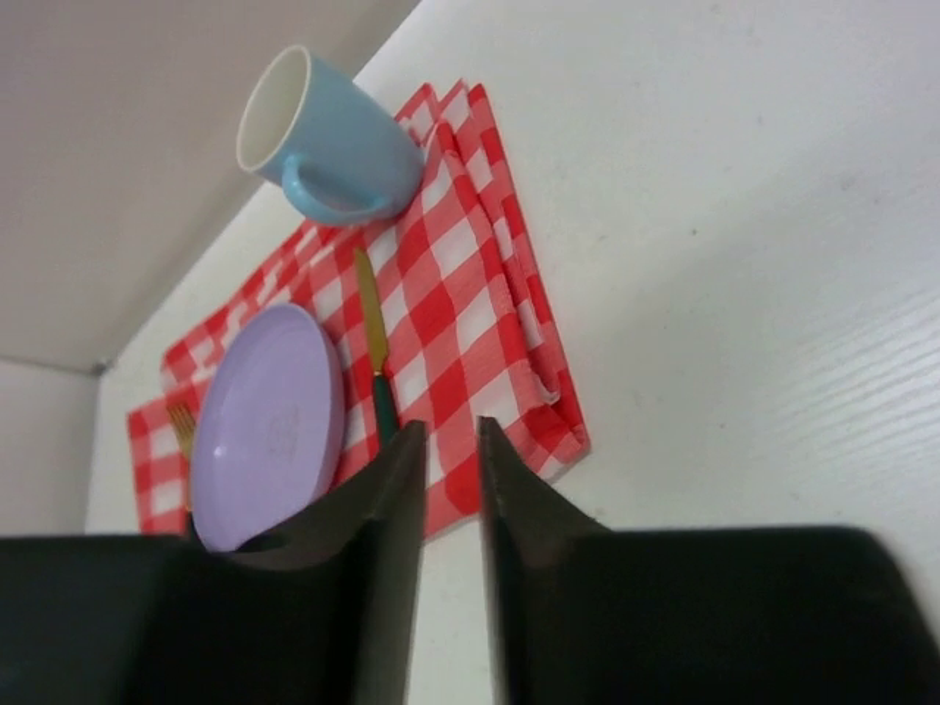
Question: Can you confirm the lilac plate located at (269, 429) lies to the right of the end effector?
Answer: no

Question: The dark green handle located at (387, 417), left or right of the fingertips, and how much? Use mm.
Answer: It's 46mm to the left.

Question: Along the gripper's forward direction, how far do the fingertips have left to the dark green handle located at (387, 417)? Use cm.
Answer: Looks like 11.5cm.

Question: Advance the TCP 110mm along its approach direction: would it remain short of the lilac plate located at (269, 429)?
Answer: yes

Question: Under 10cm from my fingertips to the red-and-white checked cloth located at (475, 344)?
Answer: no

